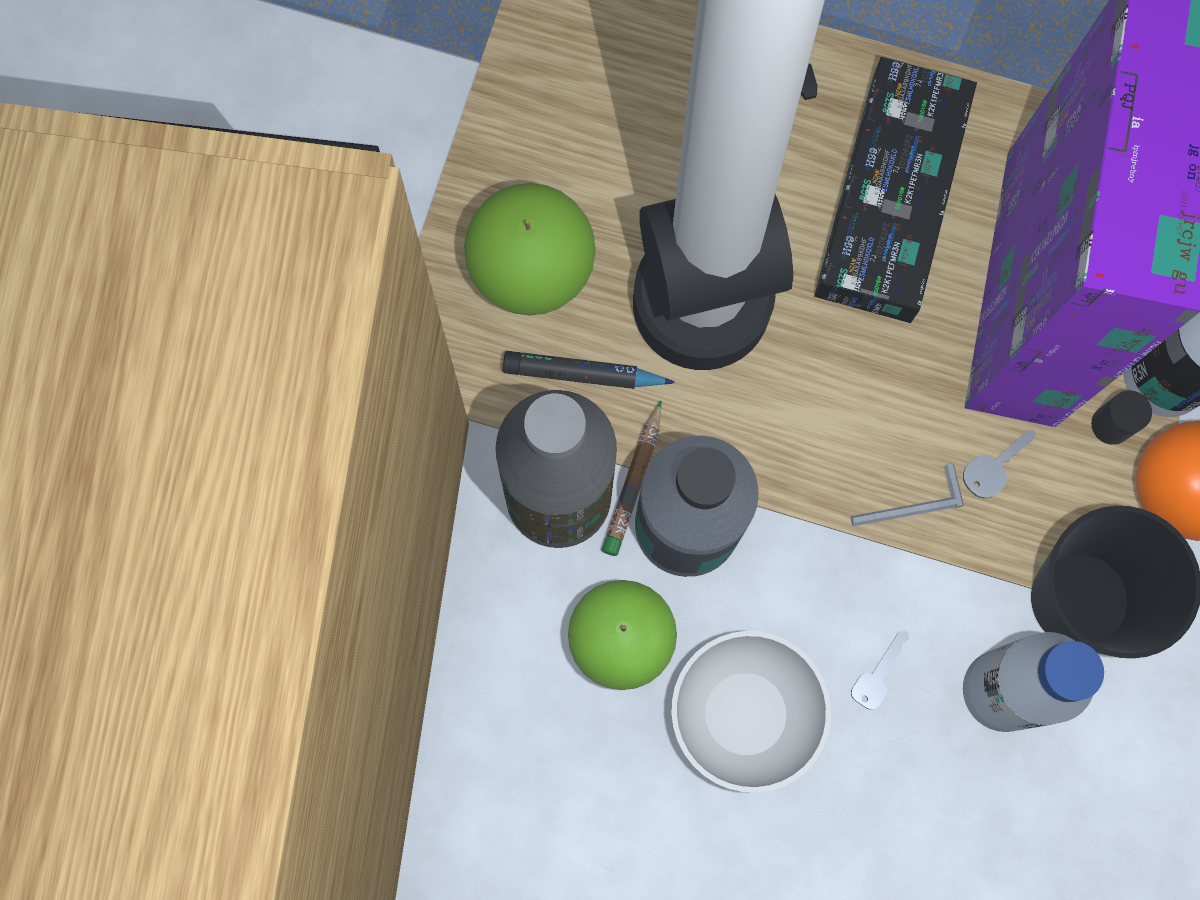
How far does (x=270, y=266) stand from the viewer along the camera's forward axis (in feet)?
1.906

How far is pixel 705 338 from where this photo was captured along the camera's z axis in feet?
3.147

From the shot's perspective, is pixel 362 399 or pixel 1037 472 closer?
pixel 362 399

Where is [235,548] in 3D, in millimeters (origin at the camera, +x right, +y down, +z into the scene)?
(-126, 34, 559)

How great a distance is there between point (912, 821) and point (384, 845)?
31.1 centimetres

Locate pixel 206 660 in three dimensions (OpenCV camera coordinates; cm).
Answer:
(-13.4, 7.2, 55.0)

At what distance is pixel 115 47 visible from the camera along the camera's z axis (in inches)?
40.72

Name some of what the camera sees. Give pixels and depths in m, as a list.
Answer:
- bowl [751,711]: 0.945 m

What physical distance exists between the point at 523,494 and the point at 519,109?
306 millimetres

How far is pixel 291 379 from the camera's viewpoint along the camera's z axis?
1.876ft

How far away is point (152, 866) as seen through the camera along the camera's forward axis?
53.5 centimetres

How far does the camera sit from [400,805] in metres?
0.881

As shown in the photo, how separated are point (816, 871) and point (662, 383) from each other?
300 millimetres

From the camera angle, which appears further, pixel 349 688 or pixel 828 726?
pixel 828 726

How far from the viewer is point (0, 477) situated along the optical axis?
0.563m

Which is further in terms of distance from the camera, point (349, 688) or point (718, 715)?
point (718, 715)

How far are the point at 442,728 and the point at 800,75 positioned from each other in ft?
1.482

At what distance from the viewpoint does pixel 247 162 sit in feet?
1.934
